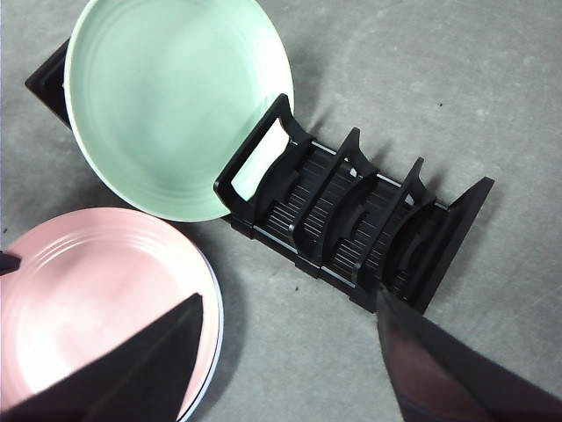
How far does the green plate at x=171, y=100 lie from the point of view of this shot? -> Roughly 0.332 m.
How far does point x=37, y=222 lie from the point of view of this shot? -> Roughly 0.401 m.
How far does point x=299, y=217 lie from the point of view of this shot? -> Roughly 0.299 m.
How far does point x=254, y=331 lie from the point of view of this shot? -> Roughly 0.342 m.
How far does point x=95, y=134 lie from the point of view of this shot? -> Roughly 0.282 m.
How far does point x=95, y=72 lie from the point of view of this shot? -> Roughly 0.282 m.
